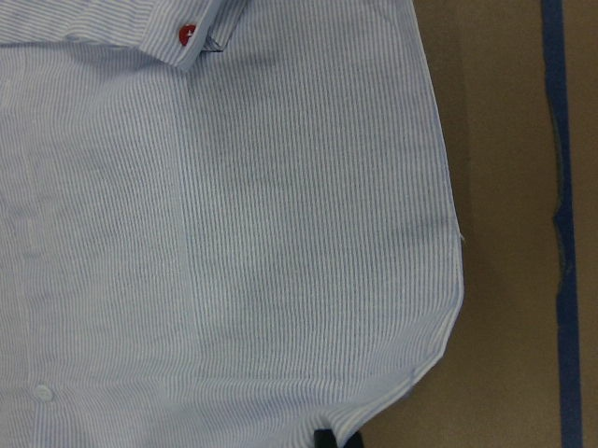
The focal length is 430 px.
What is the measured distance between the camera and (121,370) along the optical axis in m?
0.271

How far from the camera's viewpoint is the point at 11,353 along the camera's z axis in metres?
0.290

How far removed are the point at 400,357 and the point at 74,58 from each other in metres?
0.263

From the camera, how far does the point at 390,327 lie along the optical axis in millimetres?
234

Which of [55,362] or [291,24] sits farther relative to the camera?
[55,362]

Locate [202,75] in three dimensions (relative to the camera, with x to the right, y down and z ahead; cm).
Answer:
(-5.7, -8.6, 25.1)

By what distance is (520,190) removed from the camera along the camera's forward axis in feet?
0.730

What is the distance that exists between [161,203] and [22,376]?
157 mm

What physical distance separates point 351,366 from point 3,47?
0.981 feet

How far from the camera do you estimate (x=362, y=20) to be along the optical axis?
0.233 meters

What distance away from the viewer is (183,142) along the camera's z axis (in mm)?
256

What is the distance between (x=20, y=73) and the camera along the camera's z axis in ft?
0.915

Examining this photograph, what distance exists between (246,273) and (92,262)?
0.333 ft

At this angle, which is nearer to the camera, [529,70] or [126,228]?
[529,70]

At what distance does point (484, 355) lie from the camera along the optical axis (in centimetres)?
23.0

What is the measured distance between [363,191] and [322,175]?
0.024m

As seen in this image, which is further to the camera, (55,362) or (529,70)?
(55,362)

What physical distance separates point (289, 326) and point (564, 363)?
14.6 cm

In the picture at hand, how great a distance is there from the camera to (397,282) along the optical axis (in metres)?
0.234

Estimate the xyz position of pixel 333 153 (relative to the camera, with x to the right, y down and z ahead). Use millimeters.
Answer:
(18, -38, 240)

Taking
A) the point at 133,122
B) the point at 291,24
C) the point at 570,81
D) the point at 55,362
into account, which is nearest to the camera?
the point at 570,81

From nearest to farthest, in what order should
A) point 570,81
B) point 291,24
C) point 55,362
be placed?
point 570,81, point 291,24, point 55,362

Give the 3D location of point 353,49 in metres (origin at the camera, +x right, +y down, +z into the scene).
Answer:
(0.029, -0.094, 0.235)
